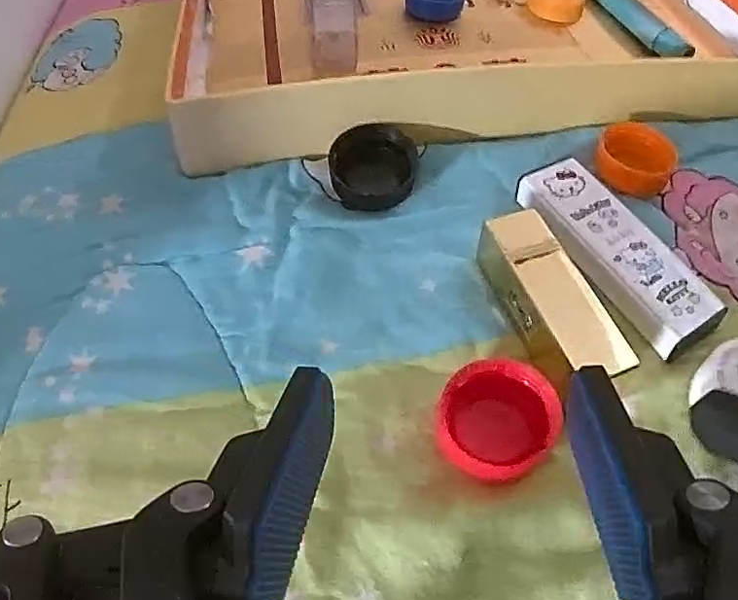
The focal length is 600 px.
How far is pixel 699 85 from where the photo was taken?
21.0 centimetres

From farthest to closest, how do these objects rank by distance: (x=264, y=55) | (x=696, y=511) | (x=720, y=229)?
(x=264, y=55)
(x=720, y=229)
(x=696, y=511)

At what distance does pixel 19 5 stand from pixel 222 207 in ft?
0.711

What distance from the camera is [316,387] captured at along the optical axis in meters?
0.117

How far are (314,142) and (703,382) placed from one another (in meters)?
0.146

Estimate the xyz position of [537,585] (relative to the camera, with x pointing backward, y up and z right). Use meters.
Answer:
(-0.123, -0.067, 0.036)

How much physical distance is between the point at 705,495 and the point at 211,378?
0.407 feet

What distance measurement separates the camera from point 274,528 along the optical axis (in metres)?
0.086

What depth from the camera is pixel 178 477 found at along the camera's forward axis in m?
0.141

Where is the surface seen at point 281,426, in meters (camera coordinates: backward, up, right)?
(-0.103, -0.022, -0.016)

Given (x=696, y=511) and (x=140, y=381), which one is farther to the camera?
(x=140, y=381)

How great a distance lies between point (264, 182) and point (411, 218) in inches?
2.05

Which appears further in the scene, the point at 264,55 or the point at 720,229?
the point at 264,55

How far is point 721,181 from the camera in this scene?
0.203 meters

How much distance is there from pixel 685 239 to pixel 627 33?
0.151m

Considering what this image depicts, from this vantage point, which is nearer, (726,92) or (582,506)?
(582,506)

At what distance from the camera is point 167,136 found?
0.219m

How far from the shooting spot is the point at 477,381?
0.149 m

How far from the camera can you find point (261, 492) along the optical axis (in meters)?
0.087

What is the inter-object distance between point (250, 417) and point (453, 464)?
5.3cm

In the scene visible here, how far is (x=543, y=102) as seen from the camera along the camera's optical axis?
0.206 m

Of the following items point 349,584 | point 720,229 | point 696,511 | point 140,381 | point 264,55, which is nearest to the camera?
point 696,511

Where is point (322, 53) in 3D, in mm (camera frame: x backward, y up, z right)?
(-237, 103, -22)
